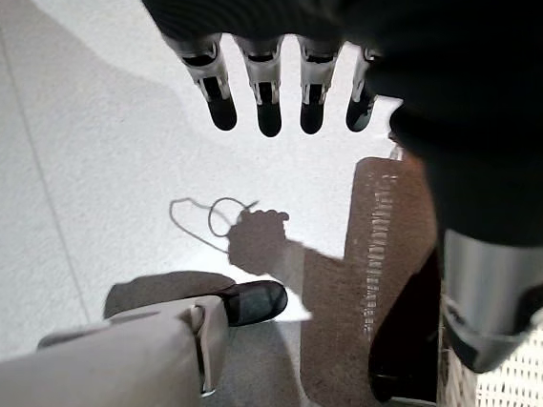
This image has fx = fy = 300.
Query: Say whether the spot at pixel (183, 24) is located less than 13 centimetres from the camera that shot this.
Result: yep
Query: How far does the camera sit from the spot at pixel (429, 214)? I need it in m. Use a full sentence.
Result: The distance between the lens and the spot at pixel (429, 214) is 0.551 metres.
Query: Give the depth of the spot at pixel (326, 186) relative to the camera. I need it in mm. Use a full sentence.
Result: The spot at pixel (326, 186) has a depth from the camera of 561 millimetres.
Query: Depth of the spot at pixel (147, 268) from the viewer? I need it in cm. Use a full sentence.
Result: The spot at pixel (147, 268) lies at roughly 50.4 centimetres from the camera.
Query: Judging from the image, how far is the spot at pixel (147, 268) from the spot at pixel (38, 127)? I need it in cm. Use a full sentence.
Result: The direct distance between the spot at pixel (147, 268) and the spot at pixel (38, 127) works out to 32.9 centimetres.
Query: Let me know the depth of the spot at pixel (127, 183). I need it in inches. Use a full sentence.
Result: From the viewpoint of this photo, the spot at pixel (127, 183) is 21.1 inches away.
